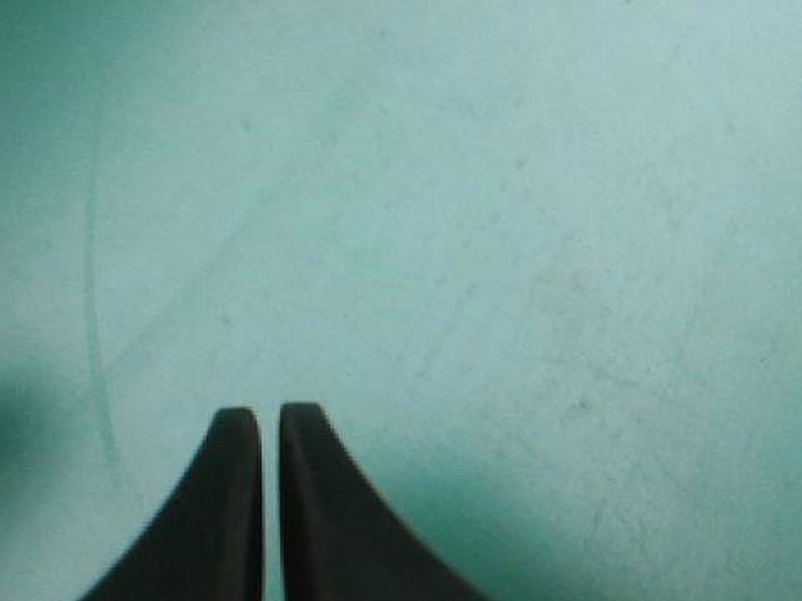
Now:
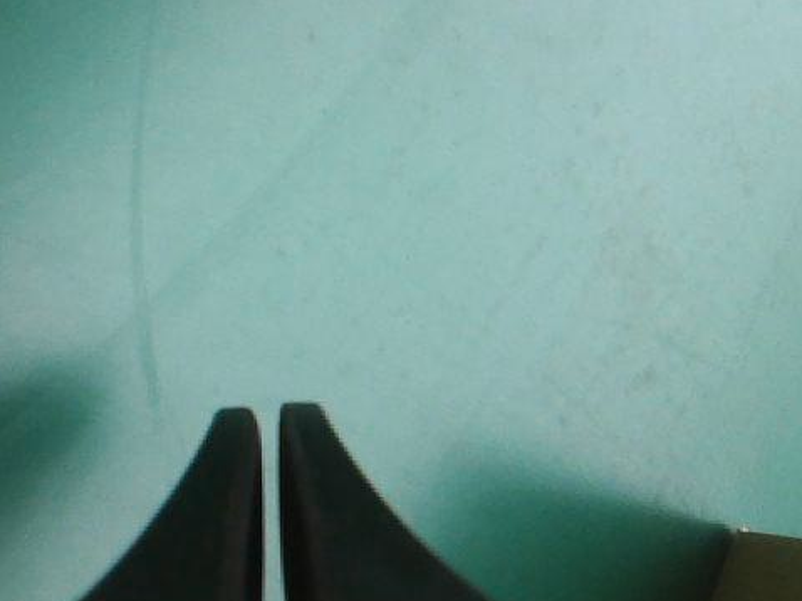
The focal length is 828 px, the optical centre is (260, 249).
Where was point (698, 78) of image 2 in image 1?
[618, 125]
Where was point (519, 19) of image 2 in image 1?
[441, 88]
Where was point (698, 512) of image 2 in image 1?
[639, 530]
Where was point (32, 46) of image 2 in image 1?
out of view
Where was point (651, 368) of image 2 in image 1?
[585, 398]
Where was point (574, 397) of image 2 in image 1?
[511, 430]
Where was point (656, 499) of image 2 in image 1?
[596, 520]
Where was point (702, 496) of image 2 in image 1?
[641, 514]
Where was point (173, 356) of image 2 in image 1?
[130, 422]
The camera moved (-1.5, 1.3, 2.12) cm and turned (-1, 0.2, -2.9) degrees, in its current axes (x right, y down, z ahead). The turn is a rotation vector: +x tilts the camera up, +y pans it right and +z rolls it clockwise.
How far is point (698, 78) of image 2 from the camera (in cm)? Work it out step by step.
Match in image 1: (618, 125)
Lens distortion: small
With the camera's turn undone = (618, 125) rotated by (1, -0.2, 2.9) degrees = (622, 129)
Parallax in x = 622 - 698 = -76 px
Pixels from centre = 622 - 260 = 362 px
Depth = (focal length * move right - pixels from centre * move ahead) / parallax = (828 * (-1.5) - 362 * 2.12) / (-76) = (-1242 - 767.44) / (-76) = -2009.44 / (-76) = 26.4 cm
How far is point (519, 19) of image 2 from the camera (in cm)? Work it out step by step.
Match in image 1: (441, 88)
Lens distortion: small
With the camera's turn undone = (441, 88) rotated by (1, -0.2, 2.9) degrees = (447, 82)
Parallax in x = 447 - 519 = -72 px
Pixels from centre = 447 - 260 = 187 px
Depth = (focal length * move right - pixels from centre * move ahead) / parallax = (828 * (-1.5) - 187 * 2.12) / (-72) = (-1242 - 396.44) / (-72) = -1638.44 / (-72) = 22.8 cm
